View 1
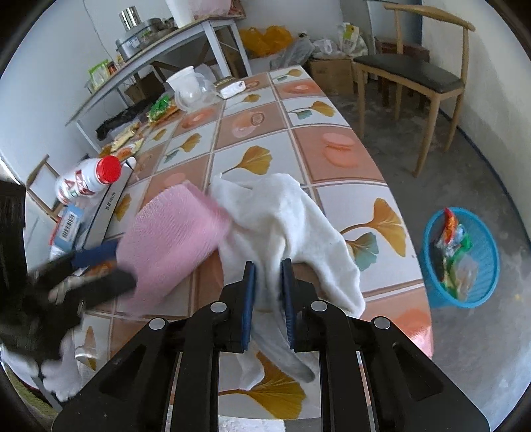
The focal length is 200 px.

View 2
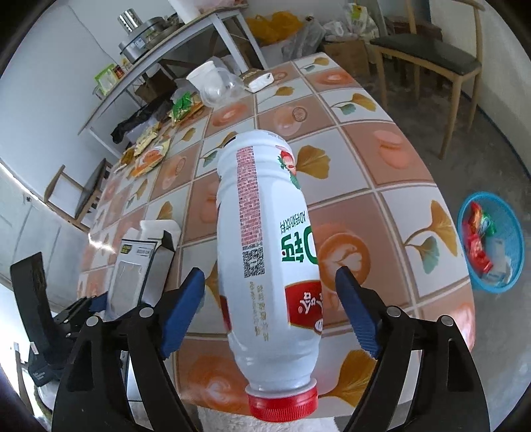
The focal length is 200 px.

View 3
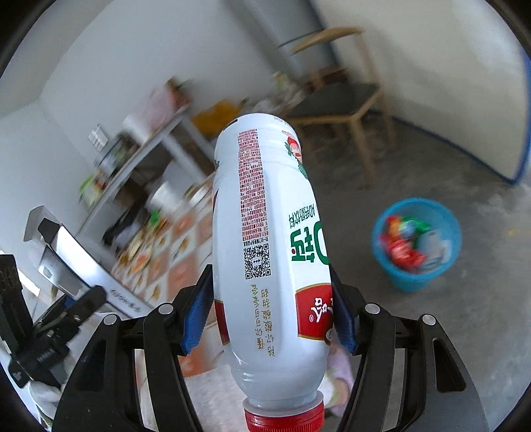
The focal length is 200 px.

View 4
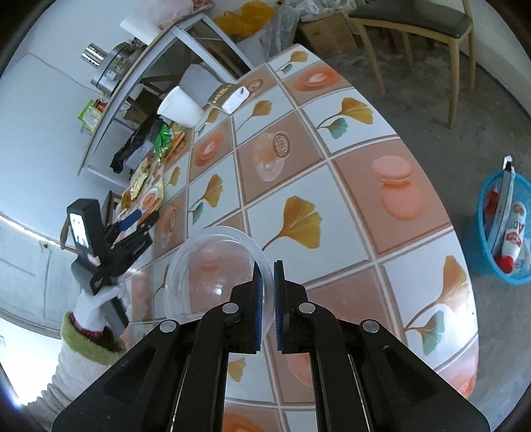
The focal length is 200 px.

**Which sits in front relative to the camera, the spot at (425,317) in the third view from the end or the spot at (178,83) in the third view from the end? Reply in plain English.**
The spot at (425,317) in the third view from the end is nearer the lens.

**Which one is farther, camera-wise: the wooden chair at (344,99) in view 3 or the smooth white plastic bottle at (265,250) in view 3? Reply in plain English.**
I think the wooden chair.

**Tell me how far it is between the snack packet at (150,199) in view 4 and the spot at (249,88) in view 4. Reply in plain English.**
Roughly 28.6cm in a straight line.

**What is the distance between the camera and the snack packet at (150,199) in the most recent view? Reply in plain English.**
That's 35.9cm.

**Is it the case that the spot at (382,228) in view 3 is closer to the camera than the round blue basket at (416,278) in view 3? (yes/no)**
no

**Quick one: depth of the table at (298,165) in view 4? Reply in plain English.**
Looks like 19.2cm.

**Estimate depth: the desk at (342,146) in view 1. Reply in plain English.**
I'd estimate 19.4cm.

